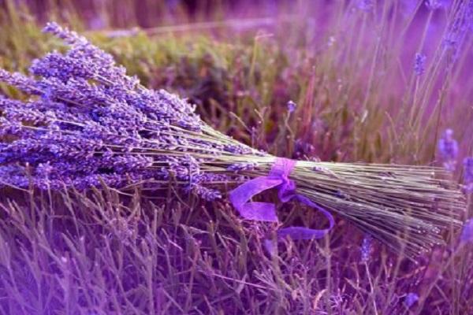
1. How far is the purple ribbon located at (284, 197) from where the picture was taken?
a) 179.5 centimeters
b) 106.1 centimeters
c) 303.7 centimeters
b) 106.1 centimeters
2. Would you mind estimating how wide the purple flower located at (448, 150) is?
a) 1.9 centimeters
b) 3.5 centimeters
a) 1.9 centimeters
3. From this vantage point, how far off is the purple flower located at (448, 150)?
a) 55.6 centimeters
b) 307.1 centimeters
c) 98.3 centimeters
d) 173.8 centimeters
c) 98.3 centimeters
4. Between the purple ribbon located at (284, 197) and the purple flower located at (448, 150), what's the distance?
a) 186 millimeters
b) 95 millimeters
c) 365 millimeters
a) 186 millimeters
